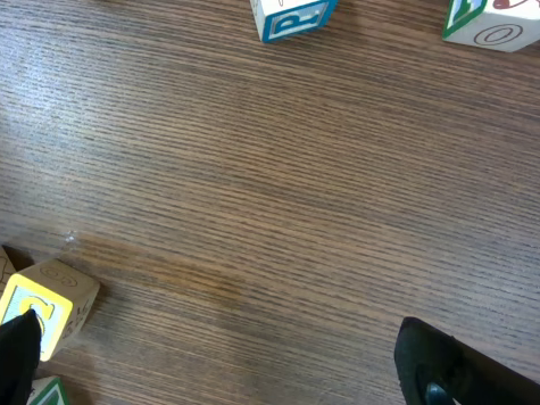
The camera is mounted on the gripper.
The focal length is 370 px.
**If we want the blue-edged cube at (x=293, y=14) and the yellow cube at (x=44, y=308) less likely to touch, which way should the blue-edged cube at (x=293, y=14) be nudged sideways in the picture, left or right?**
Right

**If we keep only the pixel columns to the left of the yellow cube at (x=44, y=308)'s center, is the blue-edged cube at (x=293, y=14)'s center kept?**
No

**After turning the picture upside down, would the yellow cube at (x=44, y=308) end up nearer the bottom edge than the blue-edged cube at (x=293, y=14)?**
No

